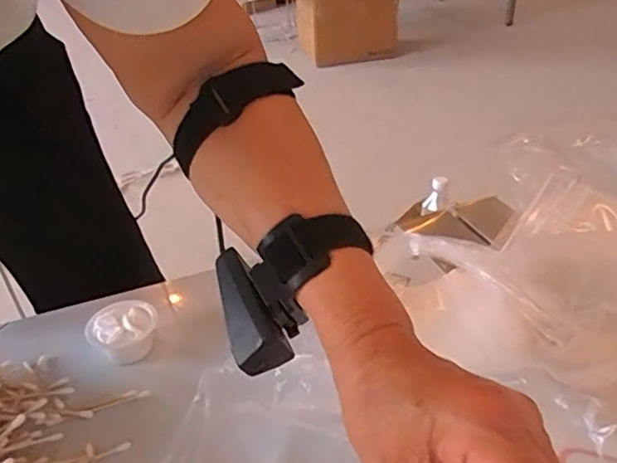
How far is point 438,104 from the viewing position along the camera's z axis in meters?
2.348

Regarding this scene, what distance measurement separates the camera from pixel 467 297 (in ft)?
1.467

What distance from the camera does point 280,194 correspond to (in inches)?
11.83

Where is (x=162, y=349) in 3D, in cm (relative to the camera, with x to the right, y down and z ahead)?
(-11.9, 9.7, 46.4)

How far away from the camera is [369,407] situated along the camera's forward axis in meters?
0.240

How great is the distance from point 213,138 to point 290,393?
0.166m

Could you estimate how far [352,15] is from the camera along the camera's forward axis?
92.17 inches

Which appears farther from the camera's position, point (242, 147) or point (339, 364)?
point (242, 147)

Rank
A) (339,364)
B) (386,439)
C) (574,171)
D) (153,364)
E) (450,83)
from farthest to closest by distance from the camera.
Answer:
(450,83) → (574,171) → (153,364) → (339,364) → (386,439)

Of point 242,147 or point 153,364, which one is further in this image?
point 153,364

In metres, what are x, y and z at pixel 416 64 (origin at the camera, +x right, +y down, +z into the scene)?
(0.453, -0.699, 2.363)

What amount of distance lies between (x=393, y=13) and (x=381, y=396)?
2.387 metres

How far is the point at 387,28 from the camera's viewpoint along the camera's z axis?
236.2 centimetres

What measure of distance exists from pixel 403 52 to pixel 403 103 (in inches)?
8.63

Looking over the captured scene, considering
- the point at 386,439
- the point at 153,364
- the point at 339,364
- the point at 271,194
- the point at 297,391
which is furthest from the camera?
the point at 153,364

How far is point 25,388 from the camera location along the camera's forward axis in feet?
1.382

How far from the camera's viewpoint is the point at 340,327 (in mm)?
270

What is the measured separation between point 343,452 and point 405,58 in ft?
7.264

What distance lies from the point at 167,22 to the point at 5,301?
33.61 inches

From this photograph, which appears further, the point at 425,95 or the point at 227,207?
the point at 425,95

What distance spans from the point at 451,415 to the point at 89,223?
453 millimetres

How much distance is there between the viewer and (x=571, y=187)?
564 mm

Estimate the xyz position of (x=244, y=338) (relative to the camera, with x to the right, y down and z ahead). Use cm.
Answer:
(-3.5, 5.8, 30.7)
